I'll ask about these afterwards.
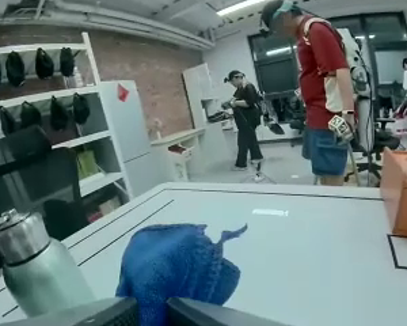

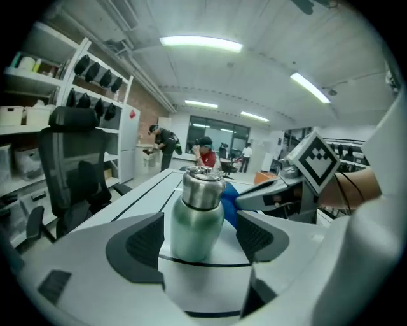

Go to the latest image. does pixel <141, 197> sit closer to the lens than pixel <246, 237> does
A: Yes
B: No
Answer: B
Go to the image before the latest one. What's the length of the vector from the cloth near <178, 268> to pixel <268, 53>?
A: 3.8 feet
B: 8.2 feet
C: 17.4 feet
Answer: C
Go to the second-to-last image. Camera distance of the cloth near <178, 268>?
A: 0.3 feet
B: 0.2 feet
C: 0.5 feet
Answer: A
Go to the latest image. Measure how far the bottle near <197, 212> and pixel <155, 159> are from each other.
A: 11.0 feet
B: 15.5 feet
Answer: A
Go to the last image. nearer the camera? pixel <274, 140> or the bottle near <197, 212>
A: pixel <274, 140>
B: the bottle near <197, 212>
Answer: B
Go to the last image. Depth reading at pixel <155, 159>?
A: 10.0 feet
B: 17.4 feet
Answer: A
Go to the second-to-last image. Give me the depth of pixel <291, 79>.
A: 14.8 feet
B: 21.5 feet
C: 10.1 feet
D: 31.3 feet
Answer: A
